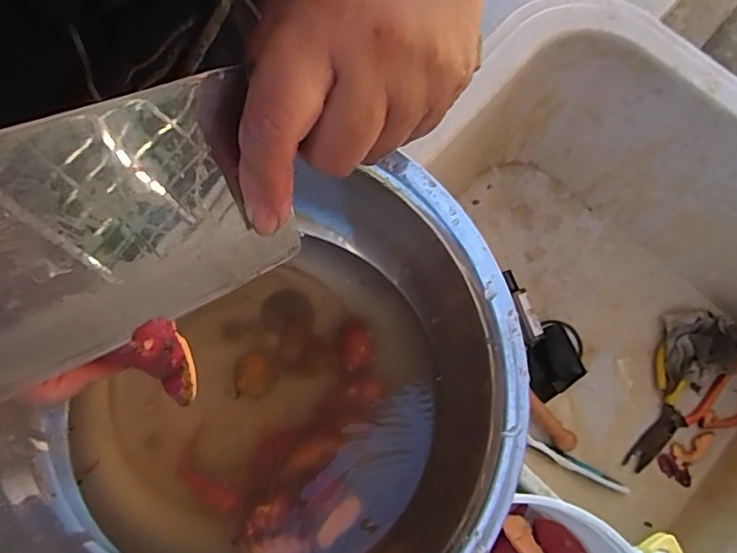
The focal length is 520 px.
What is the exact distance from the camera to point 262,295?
1.322ft

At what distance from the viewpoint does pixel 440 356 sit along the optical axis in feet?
1.224

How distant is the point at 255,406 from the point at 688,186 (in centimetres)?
51.7

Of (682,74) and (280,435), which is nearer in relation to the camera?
(280,435)

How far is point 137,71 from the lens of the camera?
0.792 ft

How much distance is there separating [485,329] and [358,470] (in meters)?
0.136

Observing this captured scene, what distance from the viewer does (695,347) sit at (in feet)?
2.056

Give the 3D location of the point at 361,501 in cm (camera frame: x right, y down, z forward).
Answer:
(-0.5, 15.9, 35.1)

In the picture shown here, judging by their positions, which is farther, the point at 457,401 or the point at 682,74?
the point at 682,74

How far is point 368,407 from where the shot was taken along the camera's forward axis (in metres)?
0.377

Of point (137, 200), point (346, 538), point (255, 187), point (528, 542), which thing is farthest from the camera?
point (528, 542)

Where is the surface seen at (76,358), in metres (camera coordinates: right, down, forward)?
(-0.093, 0.026, 0.158)

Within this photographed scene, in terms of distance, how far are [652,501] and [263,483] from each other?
46.9 cm

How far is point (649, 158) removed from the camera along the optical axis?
0.603 m

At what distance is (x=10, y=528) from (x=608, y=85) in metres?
0.629

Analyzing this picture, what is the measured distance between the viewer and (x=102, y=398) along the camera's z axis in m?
0.358

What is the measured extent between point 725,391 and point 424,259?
51.9 centimetres

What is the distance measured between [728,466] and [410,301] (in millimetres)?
480

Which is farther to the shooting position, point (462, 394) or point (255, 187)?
point (462, 394)

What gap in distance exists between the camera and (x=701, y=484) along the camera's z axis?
60.1 centimetres

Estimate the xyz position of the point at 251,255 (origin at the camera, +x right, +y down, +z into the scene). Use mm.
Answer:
(-46, -7, 199)

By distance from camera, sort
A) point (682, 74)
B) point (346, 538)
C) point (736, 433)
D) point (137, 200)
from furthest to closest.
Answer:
point (736, 433) → point (682, 74) → point (346, 538) → point (137, 200)

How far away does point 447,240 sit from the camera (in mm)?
333
